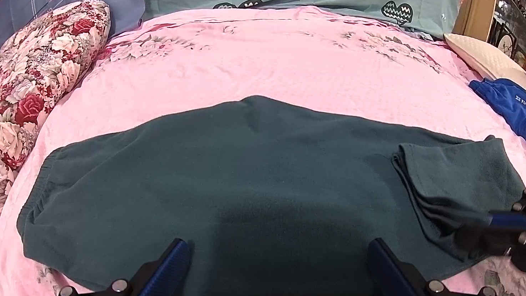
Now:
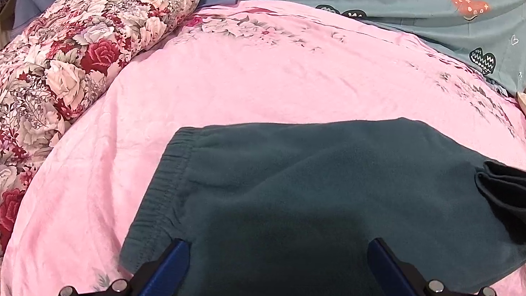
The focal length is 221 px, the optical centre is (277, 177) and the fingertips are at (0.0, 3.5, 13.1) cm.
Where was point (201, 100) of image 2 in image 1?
[101, 122]
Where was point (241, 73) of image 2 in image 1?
[132, 91]
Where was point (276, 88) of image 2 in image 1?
[156, 95]
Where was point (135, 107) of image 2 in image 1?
[57, 143]
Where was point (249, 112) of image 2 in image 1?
[134, 120]
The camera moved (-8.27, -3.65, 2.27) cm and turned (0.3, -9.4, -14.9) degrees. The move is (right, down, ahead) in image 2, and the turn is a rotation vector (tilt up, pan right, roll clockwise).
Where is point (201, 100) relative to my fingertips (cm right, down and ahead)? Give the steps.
Same point in image 1: (101, 122)
Lens distortion: too large to triangulate
Depth ≈ 22.1 cm
Right of the camera ≈ -8.3 cm
Down from the camera ≈ -8.4 cm
Offset = (right, down, depth) - fingertips = (-8.3, -8.4, 22.1) - (0.0, 3.5, 13.1) = (-8.3, -11.9, 9.0) cm
Would closing now pinch that exact spot? no
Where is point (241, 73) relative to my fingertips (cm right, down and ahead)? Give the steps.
Same point in image 1: (132, 91)
Lens distortion: too large to triangulate
Depth ≈ 26.3 cm
Right of the camera ≈ -4.7 cm
Down from the camera ≈ -13.5 cm
Offset = (right, down, depth) - fingertips = (-4.7, -13.5, 26.3) - (0.0, 3.5, 13.1) = (-4.7, -17.0, 13.2) cm
Would closing now pinch that exact spot? no
